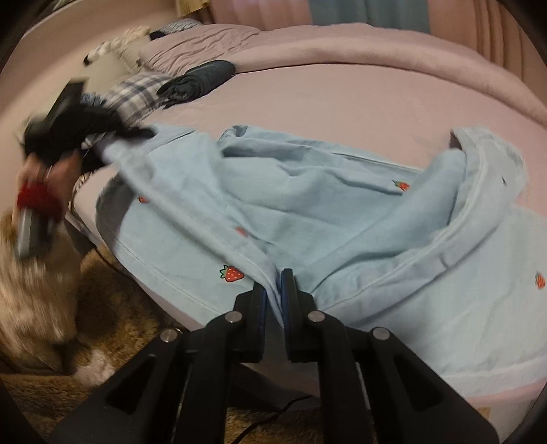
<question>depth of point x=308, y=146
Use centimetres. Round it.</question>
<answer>Close to 18 centimetres.</answer>
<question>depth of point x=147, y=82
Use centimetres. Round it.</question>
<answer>Close to 59 centimetres.</answer>
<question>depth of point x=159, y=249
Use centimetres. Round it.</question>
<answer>Close to 16 centimetres.</answer>
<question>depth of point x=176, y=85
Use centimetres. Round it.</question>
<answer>Close to 50 centimetres.</answer>
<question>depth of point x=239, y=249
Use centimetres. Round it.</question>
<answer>Close to 13 centimetres.</answer>
